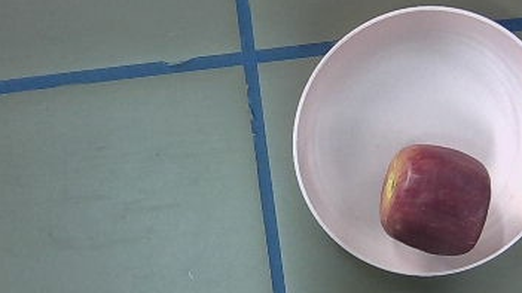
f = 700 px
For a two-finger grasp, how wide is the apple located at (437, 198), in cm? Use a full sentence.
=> The physical width of the apple located at (437, 198) comes out to 7.2 centimetres.
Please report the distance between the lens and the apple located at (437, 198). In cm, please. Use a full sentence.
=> Looking through the camera, the apple located at (437, 198) is about 45.3 centimetres away.
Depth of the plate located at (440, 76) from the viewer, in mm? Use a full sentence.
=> The distance from the camera to the plate located at (440, 76) is 514 millimetres.
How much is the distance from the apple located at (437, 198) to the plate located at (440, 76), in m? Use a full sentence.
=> A string stretched from the apple located at (437, 198) to the plate located at (440, 76) would measure 0.106 metres.
